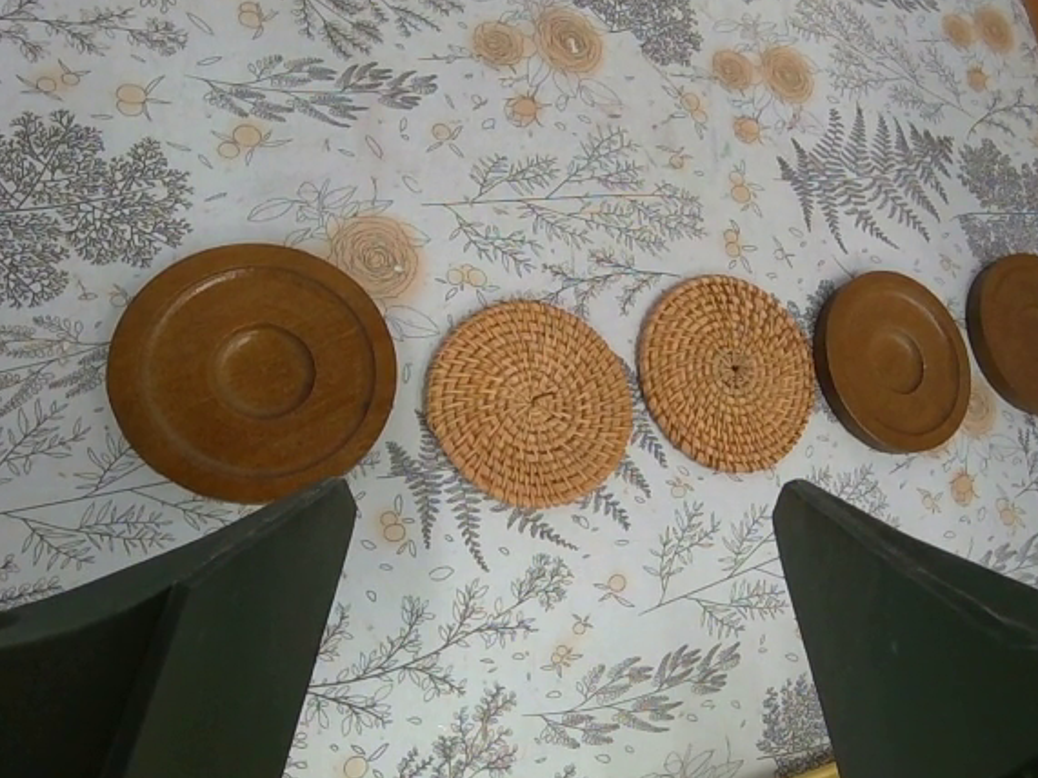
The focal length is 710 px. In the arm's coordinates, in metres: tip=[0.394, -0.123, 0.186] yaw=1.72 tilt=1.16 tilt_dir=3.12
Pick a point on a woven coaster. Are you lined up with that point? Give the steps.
Woven coaster: pixel (528, 398)
Where the gripper would land if lowered straight down: (420, 539)
Gap right in the image ≈ 0.045 m
Gap up in the image ≈ 0.065 m
Image right, in the arm's axes = (cos(yaw), sin(yaw)) = (cos(1.72), sin(1.72)) = (-0.149, 0.989)
Image up, in the arm's axes = (-sin(yaw), cos(yaw)) = (-0.989, -0.149)
Move = gap right * image right + gap up * image up = 0.045 * (-0.149, 0.989) + 0.065 * (-0.989, -0.149) = (-0.071, 0.035) m
Target = tip + move = (0.394, -0.123) + (-0.071, 0.035) = (0.323, -0.088) m
Distance to move = sqrt((-0.071)^2 + 0.035^2) = 0.079 m
Lined up (within 0.02 m)? 0.079 >= 0.02, so no
